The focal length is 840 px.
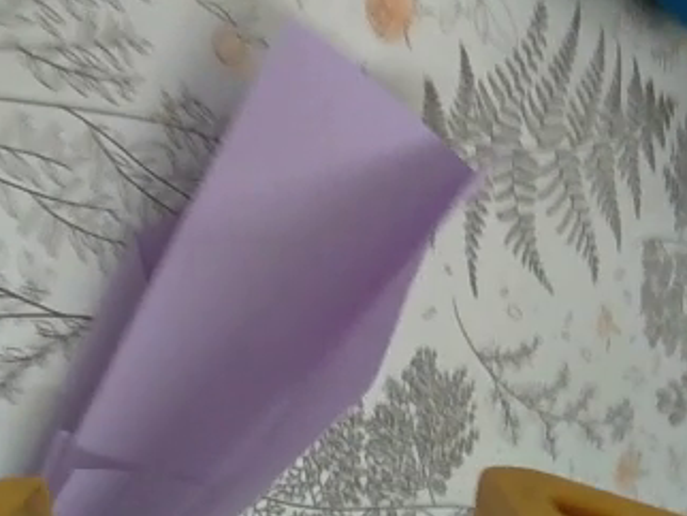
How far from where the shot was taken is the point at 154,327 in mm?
186

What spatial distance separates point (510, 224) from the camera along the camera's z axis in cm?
28.4

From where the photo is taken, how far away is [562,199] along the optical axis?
0.304m

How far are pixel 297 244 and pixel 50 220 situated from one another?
0.065 m

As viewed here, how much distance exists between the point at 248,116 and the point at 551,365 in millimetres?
164

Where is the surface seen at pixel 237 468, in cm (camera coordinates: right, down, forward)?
(-2.7, 5.2, 21.1)

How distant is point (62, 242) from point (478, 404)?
6.20 inches

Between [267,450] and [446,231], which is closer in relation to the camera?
[267,450]

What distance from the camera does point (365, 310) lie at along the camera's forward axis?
236 mm

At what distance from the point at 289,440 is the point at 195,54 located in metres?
0.102

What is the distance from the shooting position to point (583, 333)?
0.323 metres

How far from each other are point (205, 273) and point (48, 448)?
52mm

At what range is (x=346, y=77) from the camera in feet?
0.707

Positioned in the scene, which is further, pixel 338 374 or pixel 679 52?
pixel 679 52

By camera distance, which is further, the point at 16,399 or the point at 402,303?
the point at 402,303

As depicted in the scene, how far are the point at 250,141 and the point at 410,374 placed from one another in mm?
95

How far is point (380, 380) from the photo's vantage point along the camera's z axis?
0.813 feet

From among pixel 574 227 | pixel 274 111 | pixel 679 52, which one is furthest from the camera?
pixel 679 52

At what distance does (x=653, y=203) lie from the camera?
0.350 meters

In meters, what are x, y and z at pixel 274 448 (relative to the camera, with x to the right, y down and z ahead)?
(-0.018, 0.049, 0.219)

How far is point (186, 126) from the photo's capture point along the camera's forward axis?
191 millimetres

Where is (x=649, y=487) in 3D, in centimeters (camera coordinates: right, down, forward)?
(12.6, 9.5, 37.3)

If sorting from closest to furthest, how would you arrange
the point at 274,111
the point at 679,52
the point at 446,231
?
1. the point at 274,111
2. the point at 446,231
3. the point at 679,52
